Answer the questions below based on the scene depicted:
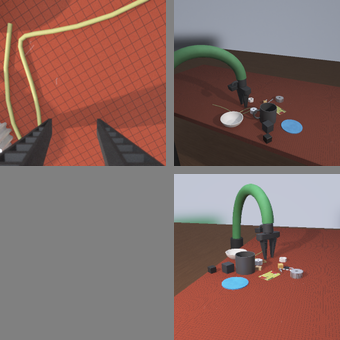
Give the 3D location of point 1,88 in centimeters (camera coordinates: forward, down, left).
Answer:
(12.8, 0.5, 8.0)

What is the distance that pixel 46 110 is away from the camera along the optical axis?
13.4cm

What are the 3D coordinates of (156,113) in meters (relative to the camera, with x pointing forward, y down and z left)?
(0.137, 0.030, -0.072)

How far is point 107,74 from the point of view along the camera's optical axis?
0.13 meters

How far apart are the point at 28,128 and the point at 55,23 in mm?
107

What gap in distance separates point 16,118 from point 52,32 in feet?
0.30

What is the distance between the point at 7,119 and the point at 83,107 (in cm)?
8.0

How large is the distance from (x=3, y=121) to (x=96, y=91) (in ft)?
0.33

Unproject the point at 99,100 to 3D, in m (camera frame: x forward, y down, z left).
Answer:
(0.134, 0.017, -0.016)

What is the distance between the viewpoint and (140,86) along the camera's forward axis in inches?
5.22

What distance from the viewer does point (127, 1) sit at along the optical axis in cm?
12.0

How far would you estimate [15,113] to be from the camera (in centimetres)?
13.3

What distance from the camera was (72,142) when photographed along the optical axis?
0.459 feet

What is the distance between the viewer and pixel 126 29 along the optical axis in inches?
4.87

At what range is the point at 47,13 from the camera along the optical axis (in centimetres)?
11.9

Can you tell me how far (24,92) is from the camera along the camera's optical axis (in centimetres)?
13.0
